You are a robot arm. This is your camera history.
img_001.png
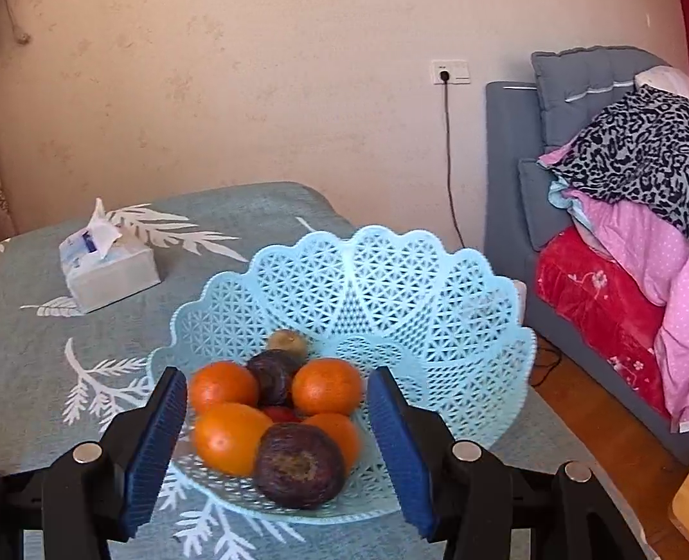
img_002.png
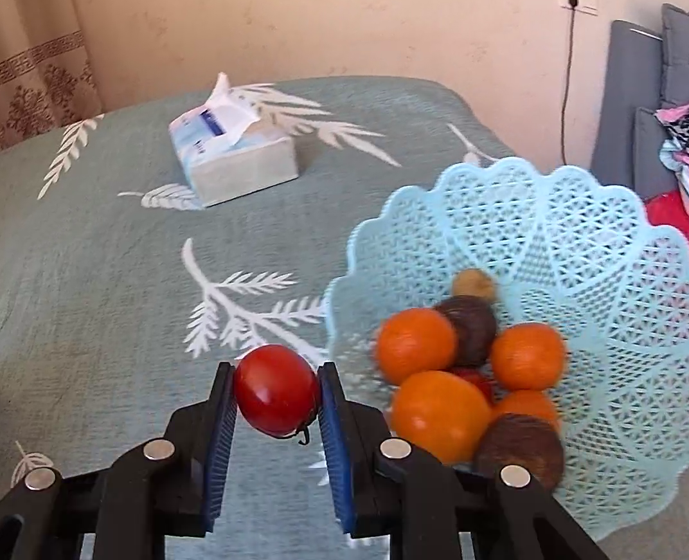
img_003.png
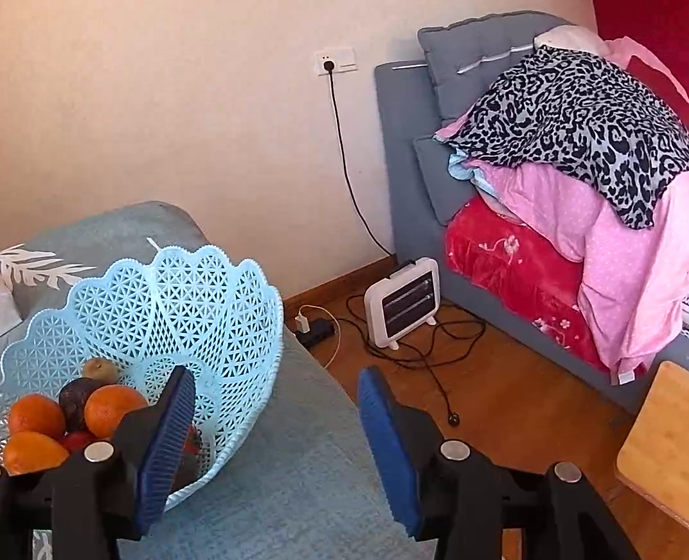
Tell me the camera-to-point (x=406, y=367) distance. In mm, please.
approx. 1273 millimeters
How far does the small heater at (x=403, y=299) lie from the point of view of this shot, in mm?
approx. 1334 millimeters
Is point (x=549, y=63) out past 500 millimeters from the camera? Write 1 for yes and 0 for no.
1
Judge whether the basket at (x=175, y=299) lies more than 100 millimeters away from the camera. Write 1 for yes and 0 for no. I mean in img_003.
1
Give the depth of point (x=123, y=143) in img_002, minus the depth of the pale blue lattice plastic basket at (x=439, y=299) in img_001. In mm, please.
141 millimeters
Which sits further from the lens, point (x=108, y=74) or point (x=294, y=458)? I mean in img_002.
point (x=108, y=74)
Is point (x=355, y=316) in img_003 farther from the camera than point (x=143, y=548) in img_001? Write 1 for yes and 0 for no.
1
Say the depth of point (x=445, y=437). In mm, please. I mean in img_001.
approx. 86 millimeters
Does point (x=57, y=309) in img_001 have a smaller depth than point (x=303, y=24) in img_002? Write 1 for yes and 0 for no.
1
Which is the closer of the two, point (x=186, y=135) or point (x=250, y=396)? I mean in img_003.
point (x=250, y=396)
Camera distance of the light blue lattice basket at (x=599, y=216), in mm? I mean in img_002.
approx. 215 millimeters
